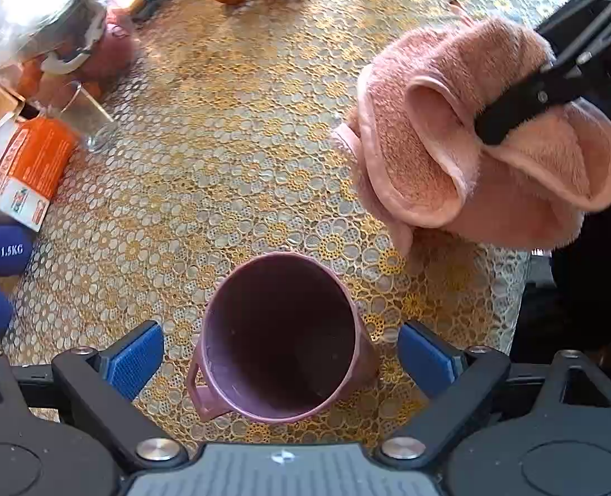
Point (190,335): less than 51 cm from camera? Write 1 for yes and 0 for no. 1
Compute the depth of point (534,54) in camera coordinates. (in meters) 0.160 m.
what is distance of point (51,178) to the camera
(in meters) It's 0.438 m away.
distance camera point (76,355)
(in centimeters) Estimated at 9.2 cm.
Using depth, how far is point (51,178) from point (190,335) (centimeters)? Somewhere around 29.3 cm.
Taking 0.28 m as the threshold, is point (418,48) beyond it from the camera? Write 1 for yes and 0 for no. 0
